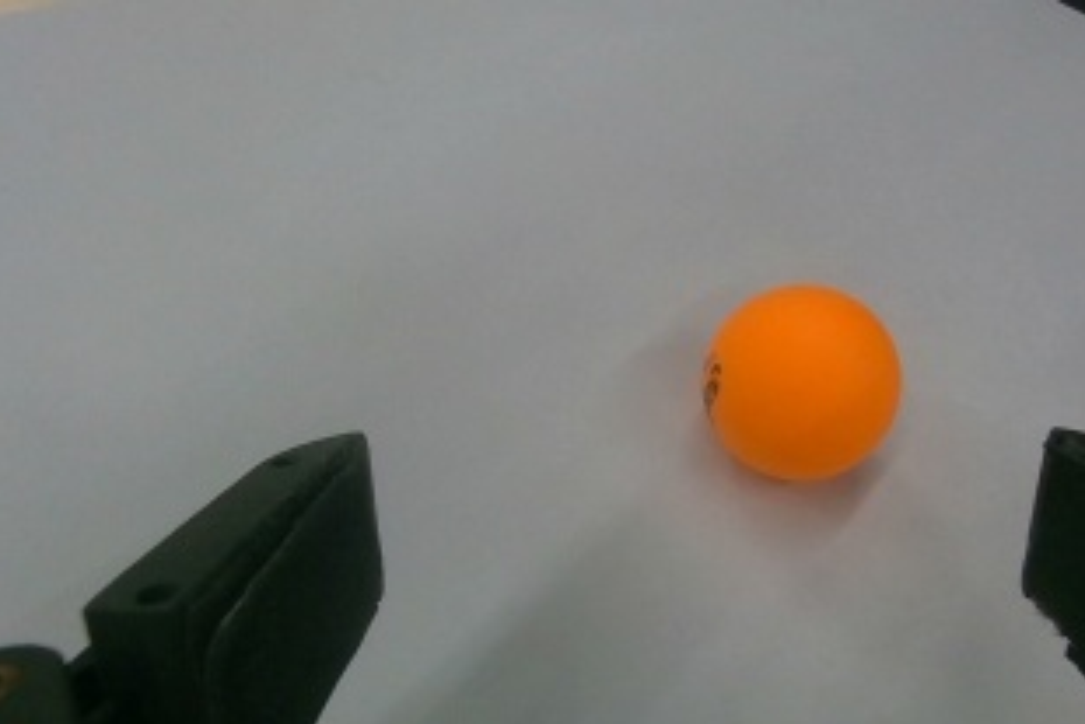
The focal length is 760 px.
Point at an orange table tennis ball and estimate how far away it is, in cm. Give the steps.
Position in the image: (803, 358)
Opposite edges: (705, 382), (901, 382)
Span in pixels = 901 − 705 = 196 px
Real span ≈ 3.8 cm
Distance from the camera = focal length × real span / span in pixels = 760 × 3.8 / 196 = 14.7 cm
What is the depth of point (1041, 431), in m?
0.187
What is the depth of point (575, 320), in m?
0.186
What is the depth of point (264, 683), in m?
0.069
